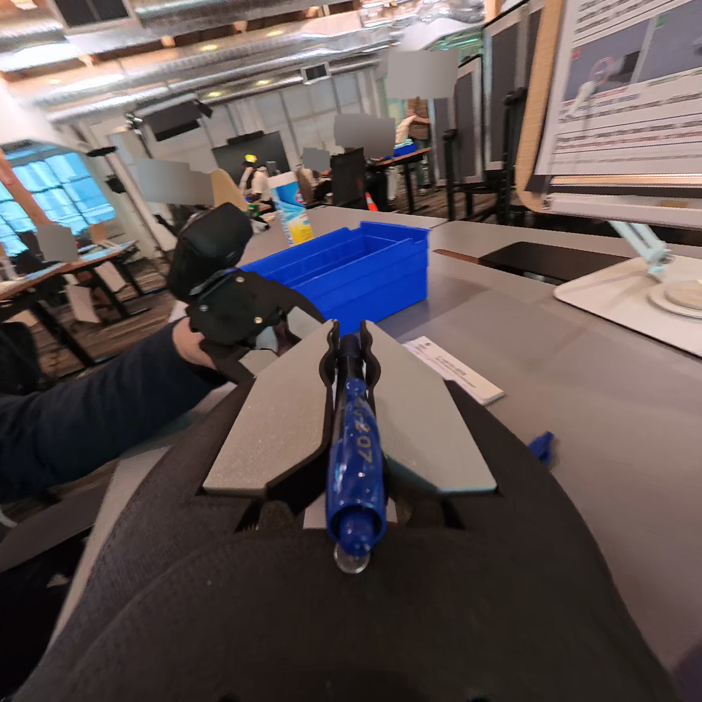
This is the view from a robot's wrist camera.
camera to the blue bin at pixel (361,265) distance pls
Around 15.1in.
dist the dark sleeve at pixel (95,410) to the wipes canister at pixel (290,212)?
Around 29.8in.
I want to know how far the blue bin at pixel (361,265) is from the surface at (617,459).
Around 12.2in.
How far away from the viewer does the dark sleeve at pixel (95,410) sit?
Around 12.5in.
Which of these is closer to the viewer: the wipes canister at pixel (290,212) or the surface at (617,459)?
The surface at (617,459).
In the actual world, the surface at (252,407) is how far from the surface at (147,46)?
Around 260.7in.
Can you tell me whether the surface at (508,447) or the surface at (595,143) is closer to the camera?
The surface at (508,447).
